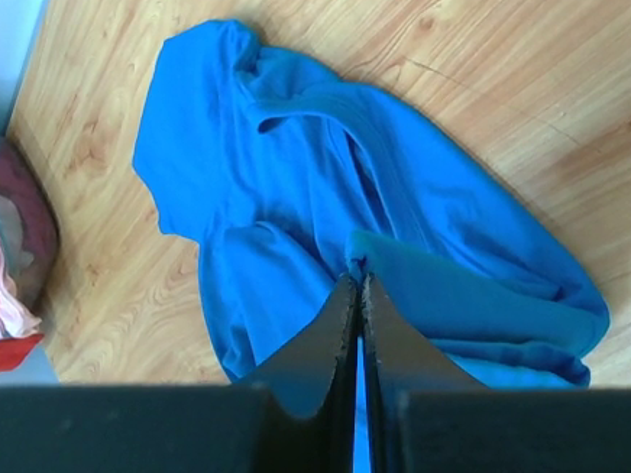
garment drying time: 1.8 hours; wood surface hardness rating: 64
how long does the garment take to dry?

the garment takes 1.8 hours to dry.

closest to cam between the spot at pixel x=65, y=294 and the spot at pixel x=235, y=93?

spot at pixel x=235, y=93

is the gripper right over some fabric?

yes, it is

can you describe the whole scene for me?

a rumpled bright blue garment is spread over a light wood-grain surface, with a dark two-fingered gripper coming in from the bottom. at the left edge there's part of a dark rounded container that seems to hold some pale and pinkish material, plus a bit of red below it.

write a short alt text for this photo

a dark gripper reaches down over a crumpled blue garment on a wood-grain surface.

